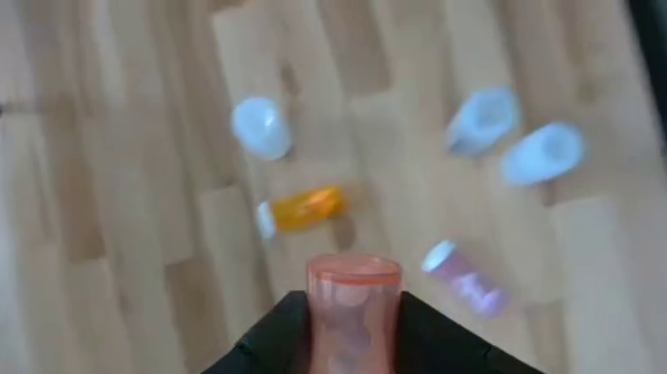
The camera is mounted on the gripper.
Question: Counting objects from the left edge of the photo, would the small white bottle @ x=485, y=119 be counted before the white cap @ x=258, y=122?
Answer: no

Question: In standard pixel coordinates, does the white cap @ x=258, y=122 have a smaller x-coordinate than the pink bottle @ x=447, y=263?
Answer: yes

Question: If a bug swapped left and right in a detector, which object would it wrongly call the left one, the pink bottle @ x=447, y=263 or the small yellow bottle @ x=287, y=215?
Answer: the pink bottle

